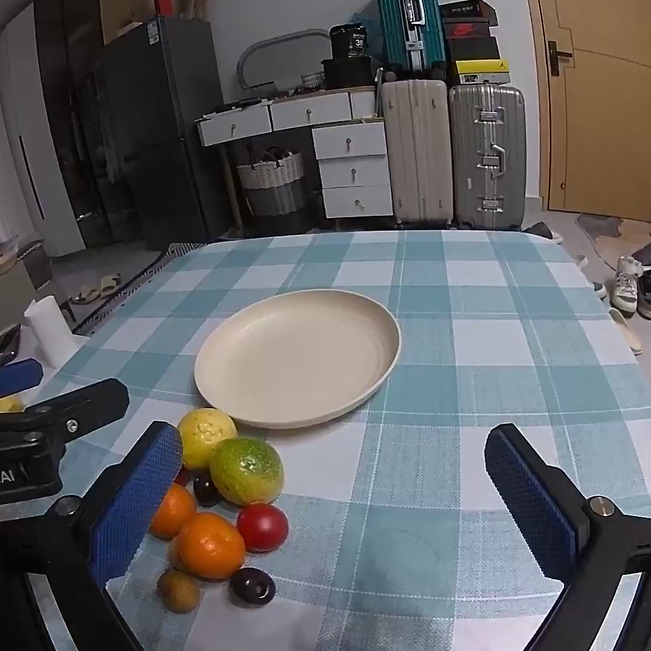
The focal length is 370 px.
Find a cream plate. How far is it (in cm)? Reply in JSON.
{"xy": [298, 359], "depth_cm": 37.2}
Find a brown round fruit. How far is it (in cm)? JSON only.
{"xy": [178, 588], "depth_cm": 16.9}
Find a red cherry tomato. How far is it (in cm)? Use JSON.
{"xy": [261, 524], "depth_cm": 20.4}
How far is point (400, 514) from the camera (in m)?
0.225
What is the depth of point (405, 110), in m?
1.488
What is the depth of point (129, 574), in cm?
19.2
